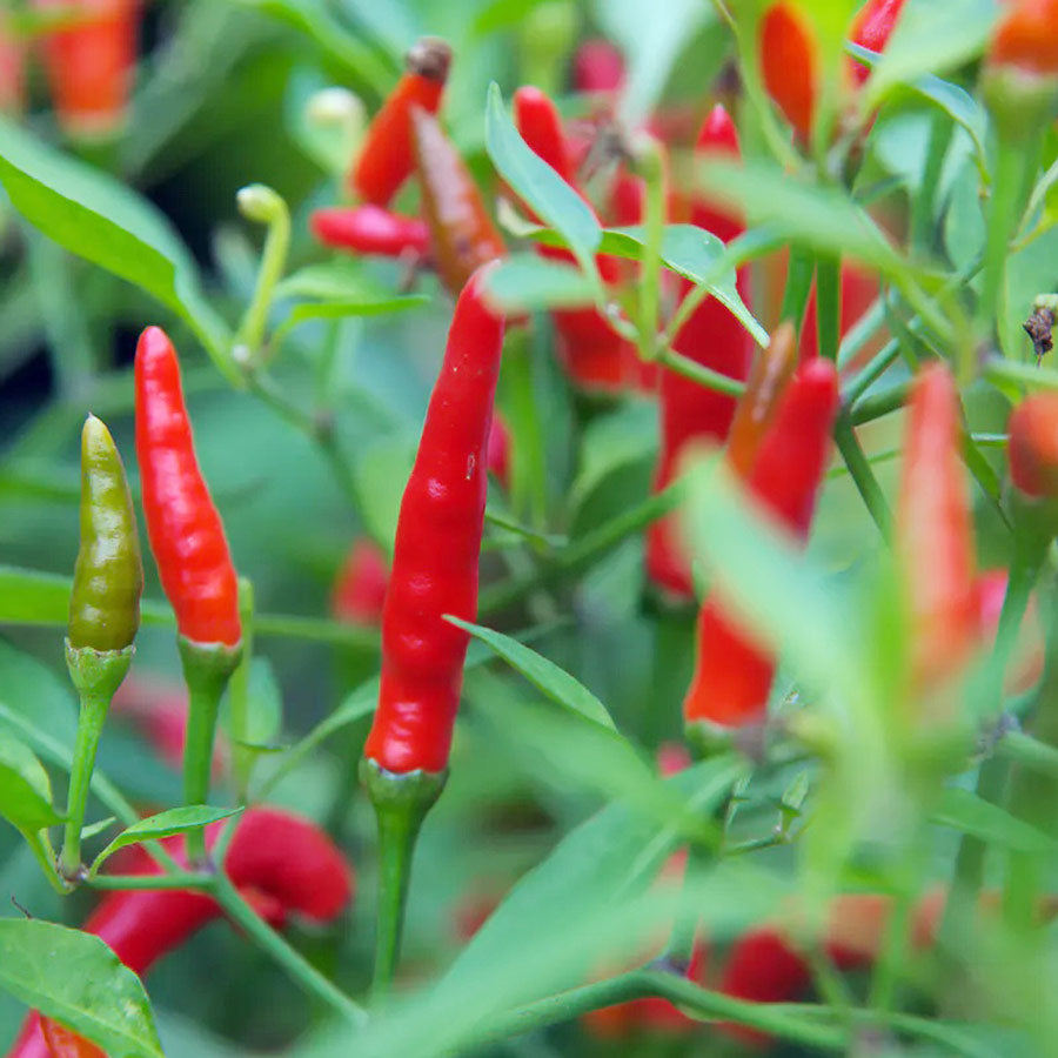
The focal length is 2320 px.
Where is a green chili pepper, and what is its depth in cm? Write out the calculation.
Location: (106, 549)
Opposite edges: (99, 420), (106, 648)
Size in pixels = √((106 − 99)² + (648 − 420)²) = 228 px
Actual size ≈ 2.0 cm
Distance = focal length × actual size / size in pixels = 2320 × 2.0 / 228 = 20.4 cm
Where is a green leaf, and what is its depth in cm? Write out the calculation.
Location: (540, 185)
Opposite edges: (488, 102), (594, 274)
Size in pixels = √((594 − 488)² + (274 − 102)²) = 202 px
Actual size ≈ 1.6 cm
Distance = focal length × actual size / size in pixels = 2320 × 1.6 / 202 = 18.4 cm
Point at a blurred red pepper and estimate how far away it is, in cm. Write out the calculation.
Location: (682, 392)
Opposite edges: (668, 589), (724, 109)
Size in pixels = √((724 − 668)² + (589 − 109)²) = 483 px
Actual size ≈ 4.8 cm
Distance = focal length × actual size / size in pixels = 2320 × 4.8 / 483 = 23.1 cm
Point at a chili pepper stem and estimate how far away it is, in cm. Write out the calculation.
Location: (395, 851)
Opposite edges: (381, 999), (402, 774)
Size in pixels = √((402 − 381)² + (999 − 774)²) = 226 px
Actual size ≈ 2.1 cm
Distance = focal length × actual size / size in pixels = 2320 × 2.1 / 226 = 21.6 cm
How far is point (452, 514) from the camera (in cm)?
20.4
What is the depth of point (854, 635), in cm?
15.3
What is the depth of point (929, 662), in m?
0.15
